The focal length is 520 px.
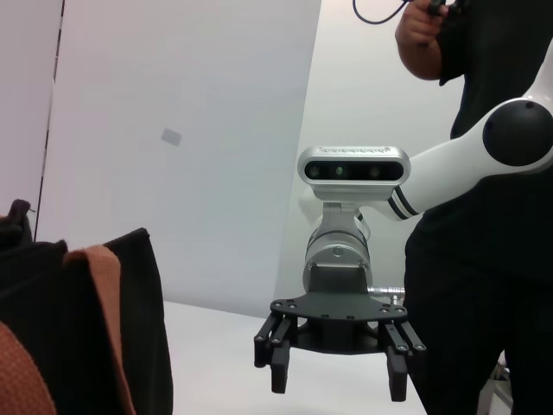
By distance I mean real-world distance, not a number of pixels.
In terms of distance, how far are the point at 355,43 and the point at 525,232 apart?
3.833ft

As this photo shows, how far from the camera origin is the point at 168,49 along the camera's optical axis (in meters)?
0.845

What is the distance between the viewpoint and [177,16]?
0.839 meters

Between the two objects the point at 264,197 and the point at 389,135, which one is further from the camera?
the point at 389,135

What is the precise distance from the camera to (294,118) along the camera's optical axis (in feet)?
2.786

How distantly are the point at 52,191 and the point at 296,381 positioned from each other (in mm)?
534

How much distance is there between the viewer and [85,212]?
88.7cm

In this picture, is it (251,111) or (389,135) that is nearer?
(251,111)

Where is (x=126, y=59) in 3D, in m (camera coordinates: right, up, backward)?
(-0.231, 0.242, -0.849)

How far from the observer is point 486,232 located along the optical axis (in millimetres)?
807

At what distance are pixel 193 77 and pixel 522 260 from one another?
575 millimetres

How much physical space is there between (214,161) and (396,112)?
109.4 centimetres

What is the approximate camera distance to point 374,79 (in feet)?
5.841

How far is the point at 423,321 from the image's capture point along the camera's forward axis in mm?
915

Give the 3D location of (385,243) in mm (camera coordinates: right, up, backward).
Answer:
(454, -132, -2078)

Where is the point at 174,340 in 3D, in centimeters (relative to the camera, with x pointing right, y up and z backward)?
(-12.6, -17.0, -68.8)

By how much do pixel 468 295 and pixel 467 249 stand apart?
76 millimetres

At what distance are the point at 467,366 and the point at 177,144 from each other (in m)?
0.604

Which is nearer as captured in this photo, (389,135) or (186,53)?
(186,53)

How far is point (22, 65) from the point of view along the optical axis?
2.556 feet

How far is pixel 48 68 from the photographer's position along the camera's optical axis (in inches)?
33.30
